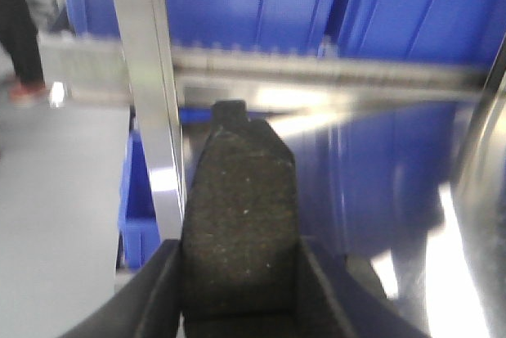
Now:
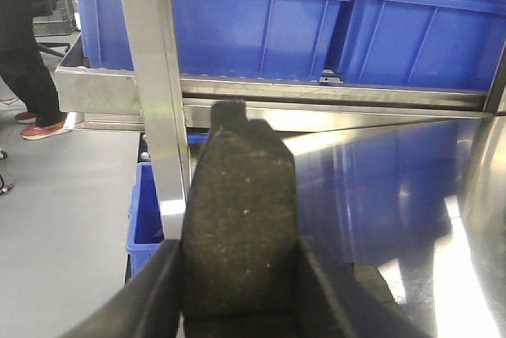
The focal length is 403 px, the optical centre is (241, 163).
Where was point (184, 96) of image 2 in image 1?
[175, 70]
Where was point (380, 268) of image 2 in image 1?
[372, 260]
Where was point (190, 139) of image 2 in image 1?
[182, 118]
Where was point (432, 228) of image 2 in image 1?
[425, 219]
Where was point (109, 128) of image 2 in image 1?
[96, 101]
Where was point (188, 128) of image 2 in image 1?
[180, 105]
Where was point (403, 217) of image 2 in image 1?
[397, 205]
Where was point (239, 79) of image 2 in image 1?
[234, 52]
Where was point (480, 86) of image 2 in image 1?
[481, 63]
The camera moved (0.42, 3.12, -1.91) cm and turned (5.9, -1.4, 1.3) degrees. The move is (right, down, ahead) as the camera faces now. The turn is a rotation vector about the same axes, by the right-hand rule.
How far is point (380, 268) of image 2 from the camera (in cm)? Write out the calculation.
In image 1: (372, 260)
Lens distortion: small
With the camera's turn undone = (372, 260) rotated by (-5.9, 1.4, -1.3) degrees = (390, 303)
Disparity in y = 303 - 268 = 35 px
Pixels from centre = 303 - 163 = 140 px
Depth = (focal length · move down - pixels from centre · move ahead) / disparity = (403 · 3.12 - 140 · (-1.91)) / 35 = (1257.36 - (-267.4)) / 35 = 1524.76 / 35 = 43.6 cm
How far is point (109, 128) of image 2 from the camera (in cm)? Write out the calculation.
In image 1: (96, 101)
Lens distortion: small
With the camera's turn undone = (96, 101) rotated by (-5.9, 1.4, -1.3) degrees = (108, 146)
Disparity in y = 146 - 128 = 18 px
Pixels from centre = 146 - 163 = -17 px
Depth = (focal length · move down - pixels from centre · move ahead) / disparity = (403 · 3.12 - (-17) · (-1.91)) / 18 = (1257.36 - 32.47) / 18 = 1224.89 / 18 = 68.0 cm
